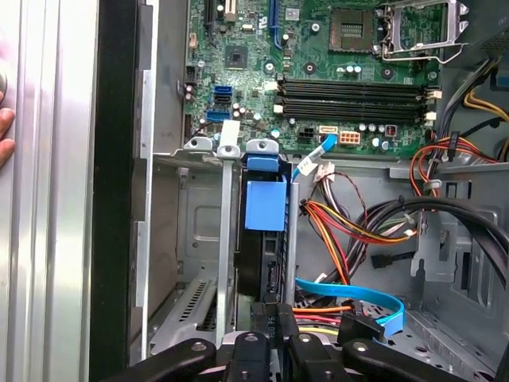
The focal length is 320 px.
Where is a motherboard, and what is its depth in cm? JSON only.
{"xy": [290, 68], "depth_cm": 30.3}
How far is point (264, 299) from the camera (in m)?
0.173
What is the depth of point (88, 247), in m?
0.333
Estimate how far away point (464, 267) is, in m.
0.310
